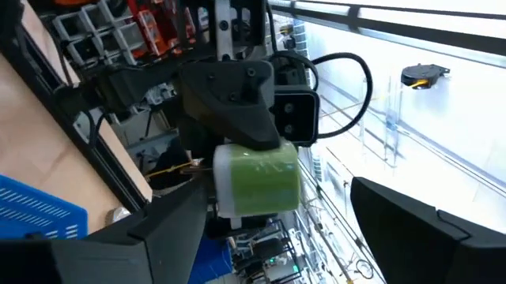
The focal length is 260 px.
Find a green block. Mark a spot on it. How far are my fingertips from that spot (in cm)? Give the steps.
Where the fingertips would meet: pixel (279, 186), depth ~ 10.9 cm
Green block: pixel (257, 175), depth ~ 9.7 cm
Ahead = object depth - fingertip depth = 9.7 - 10.9 = -1.2 cm
Right of the fingertips ~ -0.9 cm
Down from the fingertips ~ -0.6 cm
Straight-line distance = sqrt(ahead**2 + right**2 + down**2) = sqrt((-1.2)**2 + (-0.9)**2 + (-0.6)**2) = 1.6 cm
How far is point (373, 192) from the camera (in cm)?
8.8
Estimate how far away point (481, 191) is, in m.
2.010
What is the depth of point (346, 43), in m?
2.845
